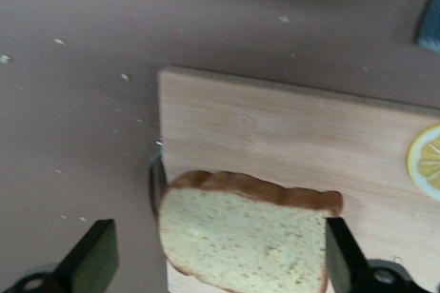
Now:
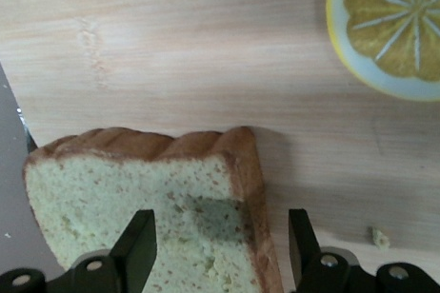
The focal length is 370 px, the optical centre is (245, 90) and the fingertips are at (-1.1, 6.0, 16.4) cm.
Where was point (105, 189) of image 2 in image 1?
[234, 214]
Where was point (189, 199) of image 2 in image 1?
[296, 229]
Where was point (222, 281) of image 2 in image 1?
[298, 276]
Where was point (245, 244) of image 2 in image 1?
[323, 258]
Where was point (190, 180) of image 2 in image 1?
[302, 219]
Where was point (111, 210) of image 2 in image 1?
[232, 226]
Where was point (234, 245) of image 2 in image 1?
[315, 258]
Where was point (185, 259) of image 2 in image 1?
[277, 261]
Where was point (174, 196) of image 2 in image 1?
[286, 226]
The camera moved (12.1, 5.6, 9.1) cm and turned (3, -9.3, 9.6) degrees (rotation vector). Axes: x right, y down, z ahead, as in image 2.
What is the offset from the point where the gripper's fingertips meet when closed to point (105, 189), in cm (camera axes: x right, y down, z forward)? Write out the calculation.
Same point in image 1: (234, 214)
Lens distortion: small
With the camera's turn undone = (234, 214) rotated by (-3, 9.3, -9.6) degrees = (318, 233)
Parallax in x = 318 − 105 = 213 px
Pixels from centre = 318 − 245 = 73 px
Depth = (focal length × move right − pixels from centre × move ahead) / parallax = (370 × 12.1 − 73 × 9.1) / 213 = (4477 − 664.3) / 213 = 3812.7 / 213 = 17.9 cm
Right of the camera = (x − centre x) × depth / focal length = (105 − 245) × 17.9 / 370 = -6.8 cm
Down from the camera = (y − centre y) × depth / focal length = (189 − 90) × 17.9 / 370 = 4.8 cm
Offset = (right, down, depth) − fingertips = (-6.8, 4.8, 17.9) − (-1.1, 6.0, 16.4) = (-5.7, -1.2, 1.5) cm
Is that point where the fingertips would close? no
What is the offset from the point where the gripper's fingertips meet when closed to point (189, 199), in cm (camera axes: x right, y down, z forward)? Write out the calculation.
Same point in image 1: (296, 229)
Lens distortion: small
With the camera's turn undone = (296, 229) rotated by (-3, 9.3, -9.6) degrees = (387, 242)
Parallax in x = 387 − 189 = 198 px
Pixels from centre = 387 − 245 = 142 px
Depth = (focal length × move right − pixels from centre × move ahead) / parallax = (370 × 12.1 − 142 × 9.1) / 198 = (4477 − 1292.2) / 198 = 3184.8 / 198 = 16.1 cm
Right of the camera = (x − centre x) × depth / focal length = (189 − 245) × 16.1 / 370 = -2.4 cm
Down from the camera = (y − centre y) × depth / focal length = (199 − 90) × 16.1 / 370 = 4.7 cm
Offset = (right, down, depth) − fingertips = (-2.4, 4.7, 16.1) − (-1.1, 6.0, 16.4) = (-1.3, -1.3, -0.3) cm
Is that point where the fingertips would close? maybe
